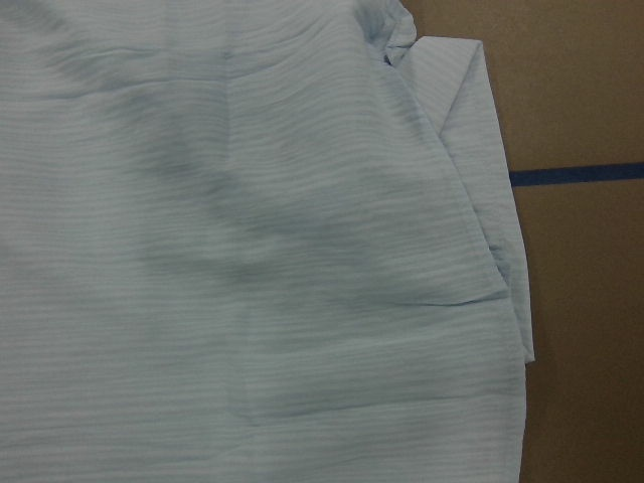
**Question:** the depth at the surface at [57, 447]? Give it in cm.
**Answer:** Roughly 29.7 cm.

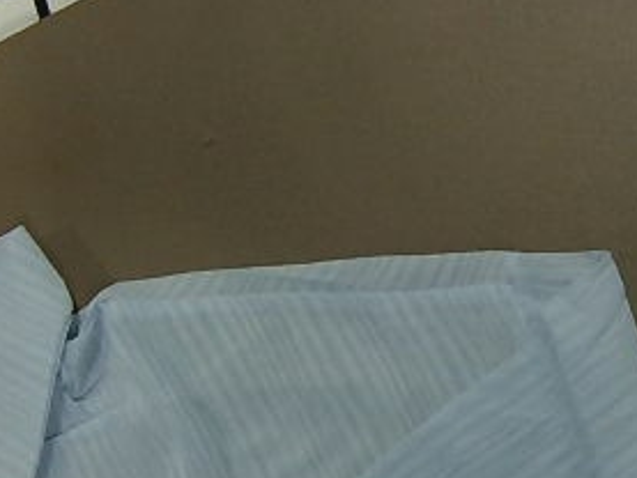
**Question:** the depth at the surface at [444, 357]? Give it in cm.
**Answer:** Roughly 34.1 cm.

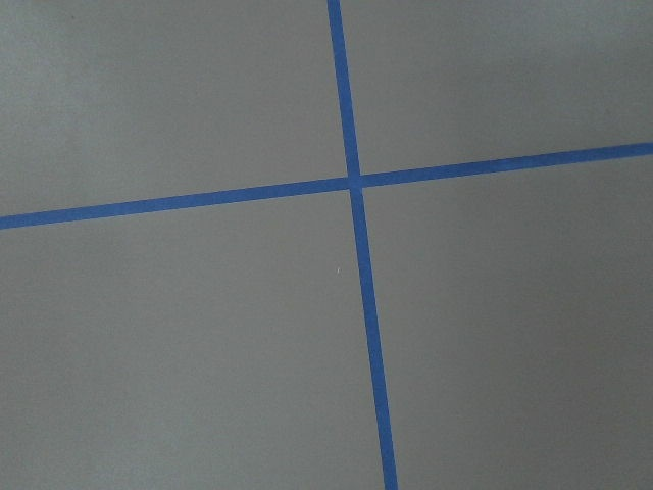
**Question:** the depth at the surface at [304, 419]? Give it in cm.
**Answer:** Roughly 36.4 cm.

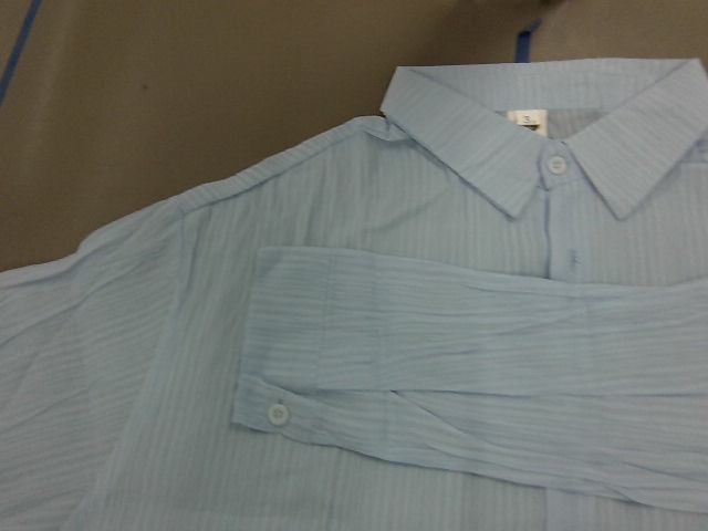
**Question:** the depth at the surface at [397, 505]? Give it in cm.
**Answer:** Roughly 28.0 cm.

